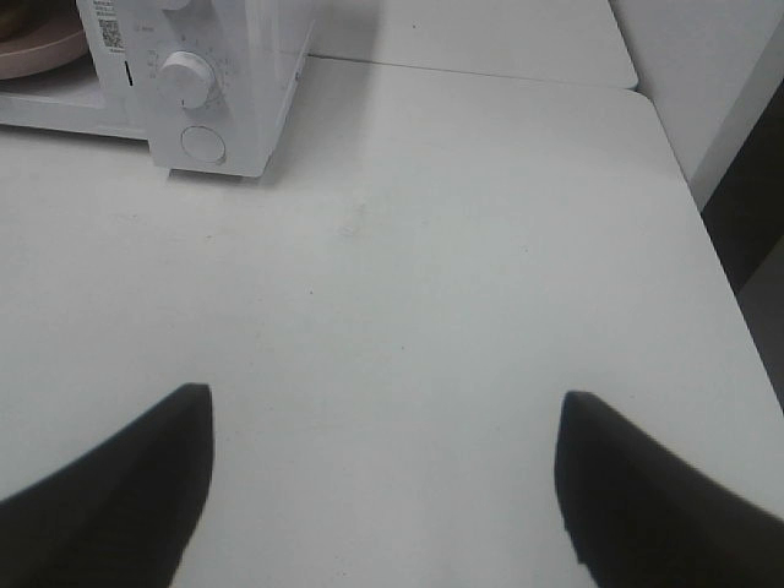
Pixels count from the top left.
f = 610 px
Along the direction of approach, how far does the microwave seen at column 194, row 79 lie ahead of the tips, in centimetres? 36.1 centimetres
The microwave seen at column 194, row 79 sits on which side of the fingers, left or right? Left
